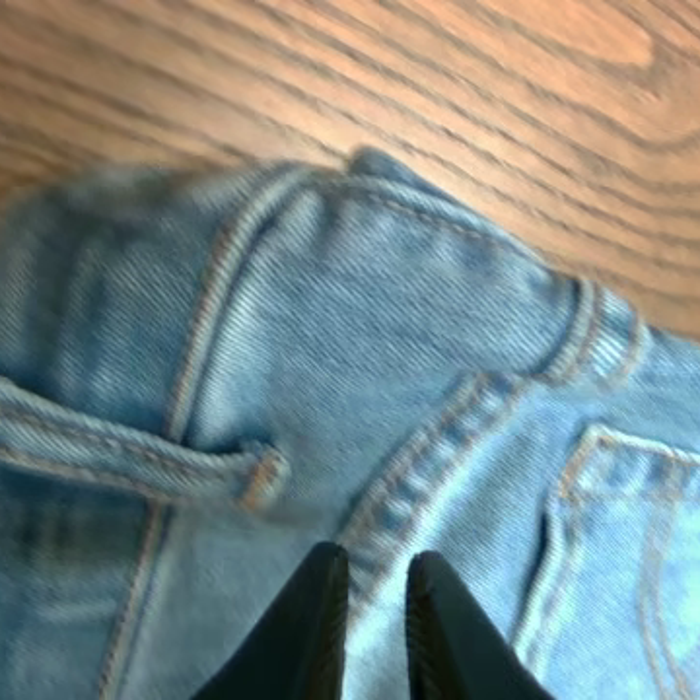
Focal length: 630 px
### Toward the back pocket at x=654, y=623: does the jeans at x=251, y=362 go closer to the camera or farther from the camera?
farther

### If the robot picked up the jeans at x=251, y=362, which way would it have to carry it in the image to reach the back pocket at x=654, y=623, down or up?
down

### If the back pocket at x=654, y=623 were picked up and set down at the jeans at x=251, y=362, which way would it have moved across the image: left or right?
left

